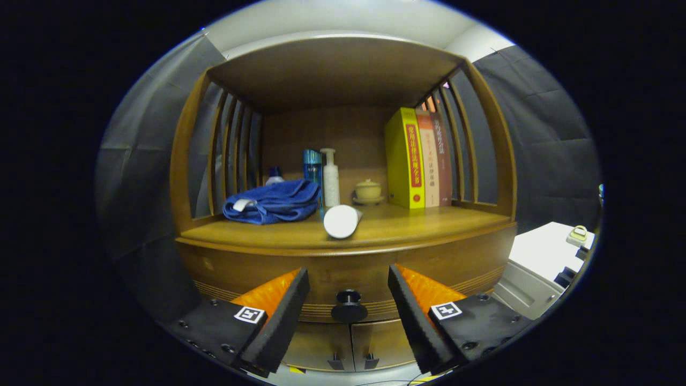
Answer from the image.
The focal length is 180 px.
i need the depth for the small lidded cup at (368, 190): 467 millimeters, roughly.
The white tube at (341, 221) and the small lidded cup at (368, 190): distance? It's about 280 millimeters.
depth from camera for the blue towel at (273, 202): About 288 millimeters.
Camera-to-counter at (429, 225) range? Approximately 230 millimeters.
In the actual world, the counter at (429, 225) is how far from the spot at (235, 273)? About 280 millimeters.
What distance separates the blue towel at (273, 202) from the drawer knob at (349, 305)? About 227 millimeters.
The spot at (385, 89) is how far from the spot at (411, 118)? Approximately 150 millimeters.
